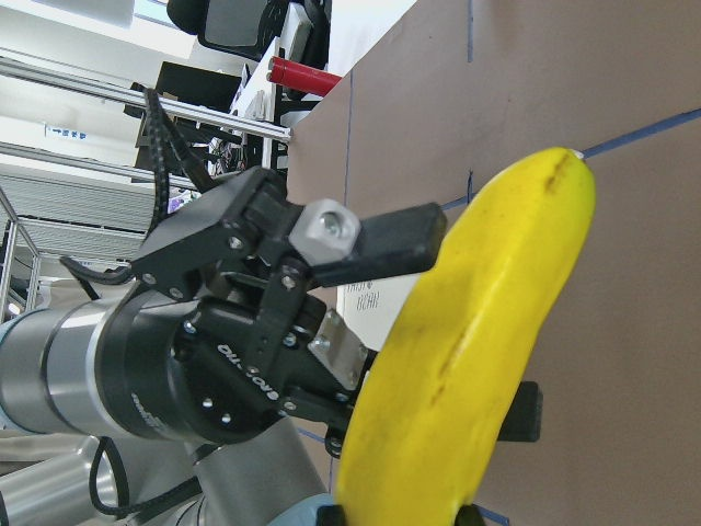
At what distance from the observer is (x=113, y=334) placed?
0.237 meters

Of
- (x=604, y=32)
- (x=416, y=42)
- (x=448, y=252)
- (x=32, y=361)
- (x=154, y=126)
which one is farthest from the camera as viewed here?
(x=416, y=42)

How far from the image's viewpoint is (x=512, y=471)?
573 mm

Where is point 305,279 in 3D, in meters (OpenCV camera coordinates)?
(-0.016, 0.007, 0.178)

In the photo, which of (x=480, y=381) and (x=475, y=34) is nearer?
(x=480, y=381)

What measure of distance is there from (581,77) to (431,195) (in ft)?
0.937

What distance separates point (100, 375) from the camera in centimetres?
23.5

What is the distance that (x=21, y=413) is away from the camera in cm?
26.9

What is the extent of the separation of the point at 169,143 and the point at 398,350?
6.09 inches

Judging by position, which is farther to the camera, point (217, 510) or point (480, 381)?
point (217, 510)

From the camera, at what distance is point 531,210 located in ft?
0.512

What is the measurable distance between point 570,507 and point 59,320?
1.598 feet

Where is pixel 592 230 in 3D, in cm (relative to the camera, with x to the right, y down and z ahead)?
(24.5, -3.1, 51.7)

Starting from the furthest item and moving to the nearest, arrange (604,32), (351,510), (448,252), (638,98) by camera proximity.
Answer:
1. (604,32)
2. (638,98)
3. (448,252)
4. (351,510)

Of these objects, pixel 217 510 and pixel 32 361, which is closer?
pixel 32 361

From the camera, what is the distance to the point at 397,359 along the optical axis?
0.499 ft

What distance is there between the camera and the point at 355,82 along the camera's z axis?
3.625 feet

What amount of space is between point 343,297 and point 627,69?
0.649 m

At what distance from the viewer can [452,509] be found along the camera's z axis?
0.498 feet

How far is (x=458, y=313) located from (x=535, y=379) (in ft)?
1.512

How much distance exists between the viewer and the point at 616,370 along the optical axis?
0.474 meters

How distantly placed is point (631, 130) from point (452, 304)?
0.437 m

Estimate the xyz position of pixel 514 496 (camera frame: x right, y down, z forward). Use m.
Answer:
(0.181, 0.263, 0.565)
